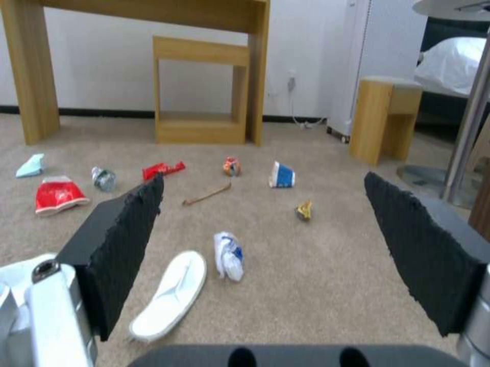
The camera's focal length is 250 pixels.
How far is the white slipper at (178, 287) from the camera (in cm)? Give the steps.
Actual size ~ 23.8 cm
Endpoints: (143, 341), (200, 254)
Apparent size = sqrt((200 - 143)**2 + (341 - 254)**2) = 104 px
Distance from the camera = focal length * actual size / apparent size = 250 * 23.8 / 104 = 57.2 cm
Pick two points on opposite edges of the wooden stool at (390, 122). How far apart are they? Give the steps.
Actual size ~ 41.1 cm
Endpoints: (354, 116), (414, 127)
Apparent size = sqrt((414 - 354)**2 + (127 - 116)**2) = 61 px
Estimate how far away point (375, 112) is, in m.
1.542
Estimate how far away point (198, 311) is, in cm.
58.7
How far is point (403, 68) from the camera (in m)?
1.882
